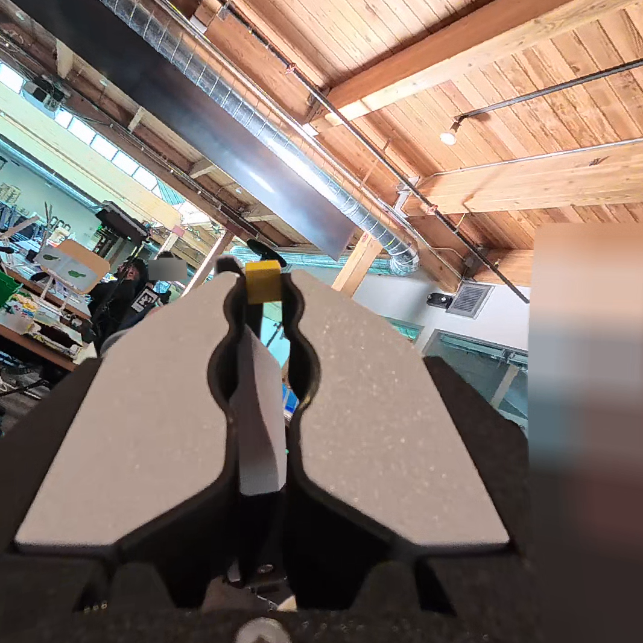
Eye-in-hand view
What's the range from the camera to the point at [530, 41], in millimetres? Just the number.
2508
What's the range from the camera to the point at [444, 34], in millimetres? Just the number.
3028
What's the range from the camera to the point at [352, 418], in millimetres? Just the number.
82
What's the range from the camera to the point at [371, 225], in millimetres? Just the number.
4518
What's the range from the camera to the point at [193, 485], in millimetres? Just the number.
68
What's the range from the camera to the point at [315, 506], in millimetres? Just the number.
69
